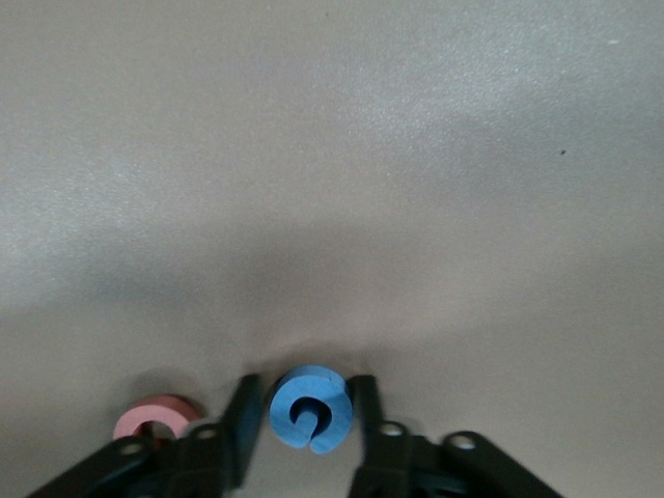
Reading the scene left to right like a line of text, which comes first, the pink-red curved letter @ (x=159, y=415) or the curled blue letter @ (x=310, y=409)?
the pink-red curved letter
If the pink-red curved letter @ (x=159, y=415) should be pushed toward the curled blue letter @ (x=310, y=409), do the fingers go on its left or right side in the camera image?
left
